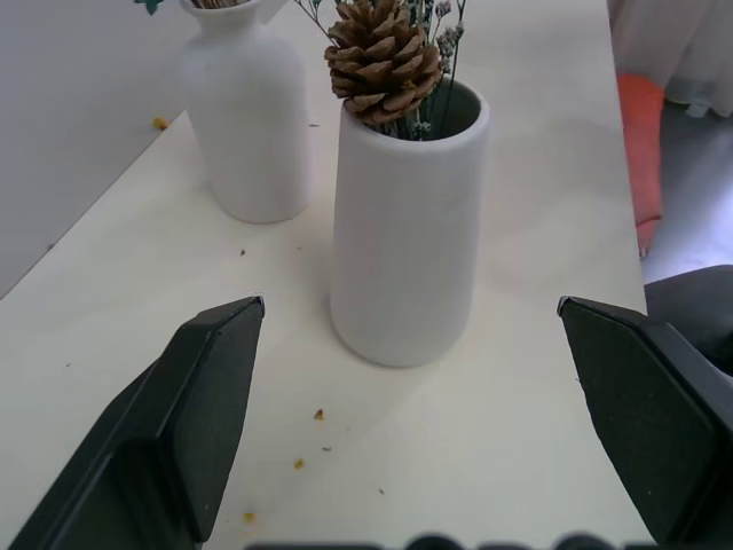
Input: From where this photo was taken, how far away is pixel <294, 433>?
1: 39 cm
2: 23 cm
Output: 2: 23 cm
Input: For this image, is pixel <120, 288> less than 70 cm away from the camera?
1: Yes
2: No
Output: 1: Yes
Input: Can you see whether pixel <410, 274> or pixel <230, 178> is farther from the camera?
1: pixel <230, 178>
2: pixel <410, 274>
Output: 1: pixel <230, 178>
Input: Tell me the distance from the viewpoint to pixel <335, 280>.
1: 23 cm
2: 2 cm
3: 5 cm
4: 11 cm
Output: 1: 23 cm
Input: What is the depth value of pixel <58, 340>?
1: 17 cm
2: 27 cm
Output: 2: 27 cm
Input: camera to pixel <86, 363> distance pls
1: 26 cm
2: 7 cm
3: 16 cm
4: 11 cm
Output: 1: 26 cm
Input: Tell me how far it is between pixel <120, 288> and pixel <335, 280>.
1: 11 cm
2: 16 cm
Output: 2: 16 cm
